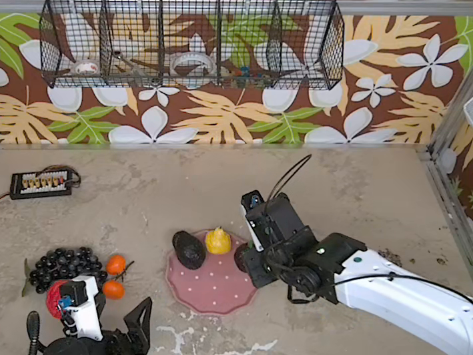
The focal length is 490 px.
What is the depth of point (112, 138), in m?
1.251
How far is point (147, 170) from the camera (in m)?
1.184
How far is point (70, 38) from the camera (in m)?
1.000
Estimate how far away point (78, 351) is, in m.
0.614
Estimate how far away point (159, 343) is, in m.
0.910
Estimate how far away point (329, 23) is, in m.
0.960
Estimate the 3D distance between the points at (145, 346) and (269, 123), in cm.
69.2
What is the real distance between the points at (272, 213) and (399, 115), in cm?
70.7
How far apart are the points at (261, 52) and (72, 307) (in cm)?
64.2
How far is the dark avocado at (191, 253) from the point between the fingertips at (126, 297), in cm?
20.5
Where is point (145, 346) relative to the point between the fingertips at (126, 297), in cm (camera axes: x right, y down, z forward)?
3.6, 5.6, -7.8
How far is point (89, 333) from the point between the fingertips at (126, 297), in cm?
11.2
